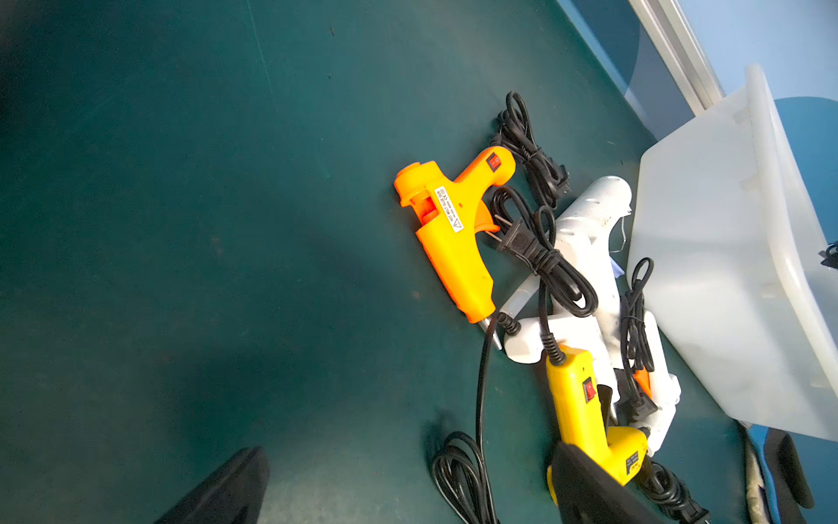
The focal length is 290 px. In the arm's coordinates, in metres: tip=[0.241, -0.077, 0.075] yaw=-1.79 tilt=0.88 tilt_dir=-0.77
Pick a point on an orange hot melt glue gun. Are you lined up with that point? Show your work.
Orange hot melt glue gun: at (452, 212)
Going straight down, the gripper lands at: (349, 412)
Gap right in the picture: about 0.050 m
Gap up in the picture: about 0.103 m
Picture right, in the arm's axes = (cos(yaw), sin(yaw)) = (cos(-1.79), sin(-1.79)) = (-0.217, -0.976)
Picture up, in the arm's axes = (-sin(yaw), cos(yaw)) = (0.976, -0.217)
Move = gap right * picture right + gap up * picture up = 0.050 * (-0.217, -0.976) + 0.103 * (0.976, -0.217) = (0.090, -0.071) m
New position = tip + move = (0.241, -0.077) + (0.090, -0.071) = (0.331, -0.148) m
Distance to move = sqrt(0.090^2 + (-0.071)^2) = 0.115 m
Lined up (within 0.02 m)? 0.115 >= 0.02, so no
